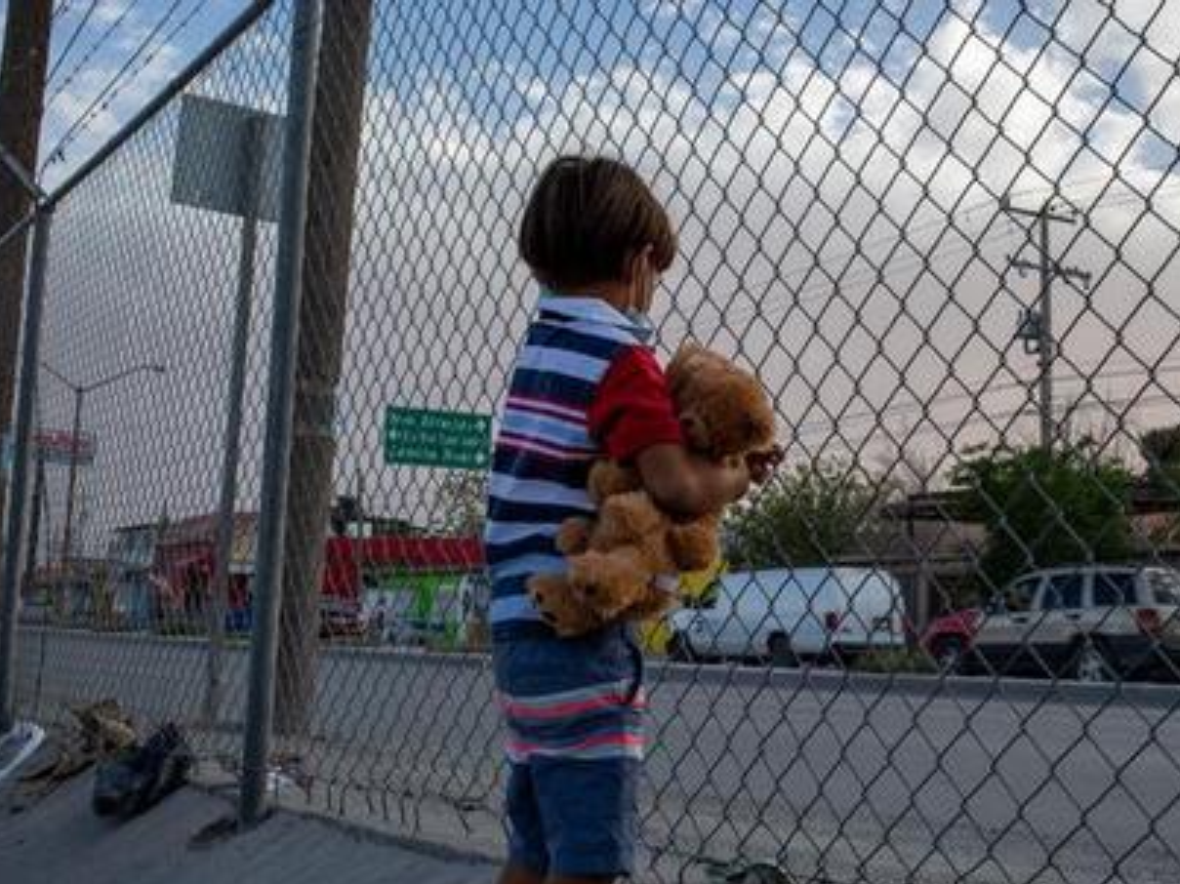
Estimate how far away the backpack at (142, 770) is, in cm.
473.8
